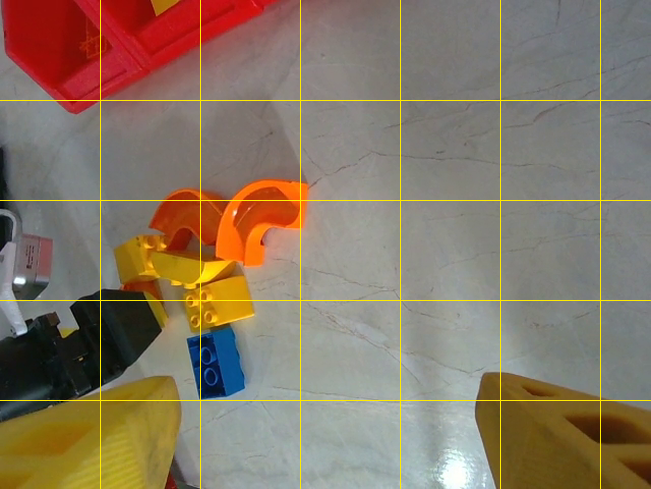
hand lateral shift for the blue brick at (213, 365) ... 8.3 centimetres to the left
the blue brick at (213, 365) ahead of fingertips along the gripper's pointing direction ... 16.2 centimetres
